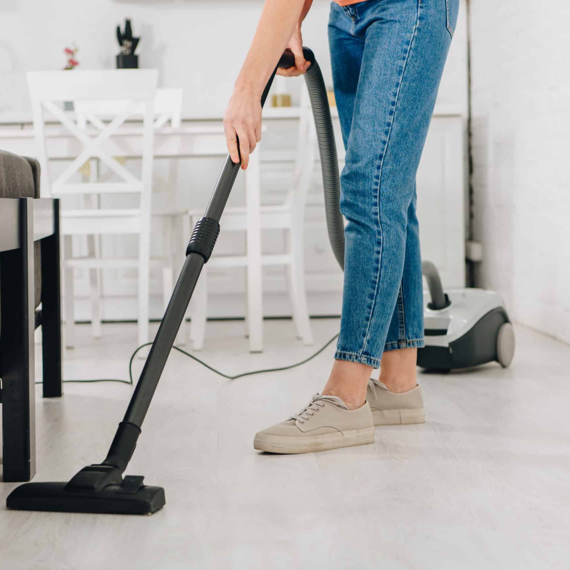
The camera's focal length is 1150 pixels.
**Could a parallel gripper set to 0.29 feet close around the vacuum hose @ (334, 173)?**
yes

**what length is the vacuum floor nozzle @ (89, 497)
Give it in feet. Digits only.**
0.9

